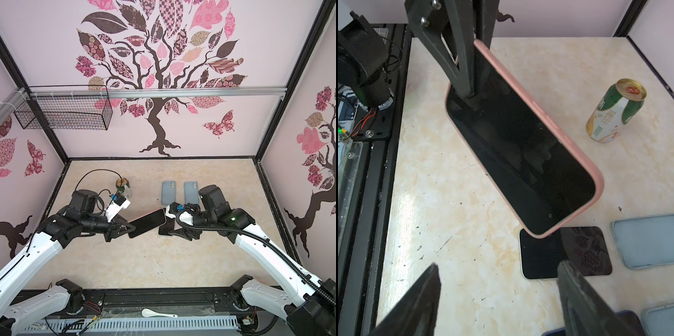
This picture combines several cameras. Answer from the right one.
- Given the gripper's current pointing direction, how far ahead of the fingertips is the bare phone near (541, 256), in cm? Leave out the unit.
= 14.9
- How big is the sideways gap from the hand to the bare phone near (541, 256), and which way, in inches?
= right 2.5
